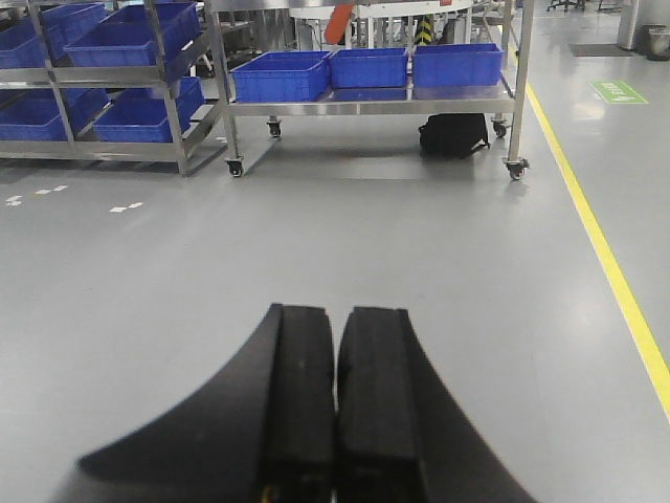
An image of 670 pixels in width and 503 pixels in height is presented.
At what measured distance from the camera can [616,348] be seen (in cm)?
138.9

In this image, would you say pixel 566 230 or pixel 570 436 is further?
pixel 566 230

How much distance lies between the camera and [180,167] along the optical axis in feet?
8.745

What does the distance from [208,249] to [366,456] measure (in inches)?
77.11

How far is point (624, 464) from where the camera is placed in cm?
108.3

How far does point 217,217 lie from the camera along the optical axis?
222.8 cm

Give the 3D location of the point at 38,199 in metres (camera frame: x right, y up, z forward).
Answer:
(-1.385, 0.140, 2.525)

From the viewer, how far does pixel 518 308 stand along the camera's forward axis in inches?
61.47

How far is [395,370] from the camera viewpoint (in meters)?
0.093

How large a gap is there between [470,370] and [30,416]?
3.633 ft

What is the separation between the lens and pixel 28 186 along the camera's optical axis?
269.5 centimetres

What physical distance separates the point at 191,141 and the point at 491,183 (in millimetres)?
1527

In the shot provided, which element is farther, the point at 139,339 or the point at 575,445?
the point at 139,339

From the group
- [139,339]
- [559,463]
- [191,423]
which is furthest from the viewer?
[139,339]

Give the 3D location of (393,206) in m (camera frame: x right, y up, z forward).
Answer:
(0.296, 0.093, 2.225)

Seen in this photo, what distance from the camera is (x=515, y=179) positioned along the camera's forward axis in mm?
2403

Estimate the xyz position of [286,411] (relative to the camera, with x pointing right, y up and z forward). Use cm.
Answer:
(-0.6, -3.0, 8.6)

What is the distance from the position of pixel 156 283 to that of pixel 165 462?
182.3 centimetres

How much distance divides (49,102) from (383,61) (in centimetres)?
191.3

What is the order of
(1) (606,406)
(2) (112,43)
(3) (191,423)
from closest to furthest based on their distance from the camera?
(3) (191,423) → (1) (606,406) → (2) (112,43)

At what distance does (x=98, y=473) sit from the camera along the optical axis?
63 mm

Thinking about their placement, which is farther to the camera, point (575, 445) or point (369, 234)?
point (369, 234)

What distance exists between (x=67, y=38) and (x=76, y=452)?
2.490 meters
